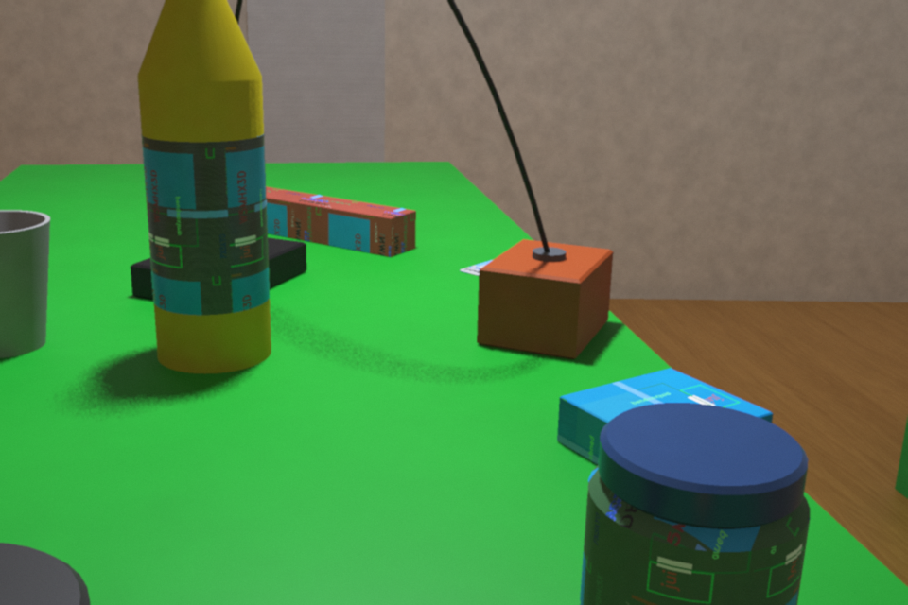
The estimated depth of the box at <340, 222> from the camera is 950 millimeters.
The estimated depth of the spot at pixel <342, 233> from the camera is 953 millimeters.
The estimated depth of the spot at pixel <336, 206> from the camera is 959 millimeters.
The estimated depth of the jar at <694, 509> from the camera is 305 millimeters.
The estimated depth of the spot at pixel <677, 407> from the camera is 359 millimeters.
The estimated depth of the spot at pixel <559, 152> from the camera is 3460 millimeters.
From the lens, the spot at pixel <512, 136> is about 657 millimeters away.
